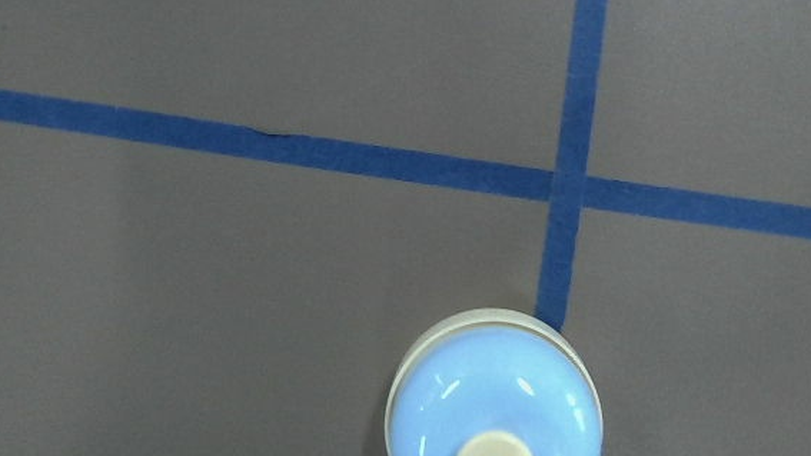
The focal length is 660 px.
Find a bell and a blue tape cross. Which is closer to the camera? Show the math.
Bell: at (494, 418), depth ≈ 17.1 cm
Blue tape cross: at (568, 186), depth ≈ 20.8 cm
Depths: 17.1 < 20.8
Closer: bell
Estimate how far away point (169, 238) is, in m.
0.209
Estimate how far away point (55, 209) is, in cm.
21.0
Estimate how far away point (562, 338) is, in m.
0.203
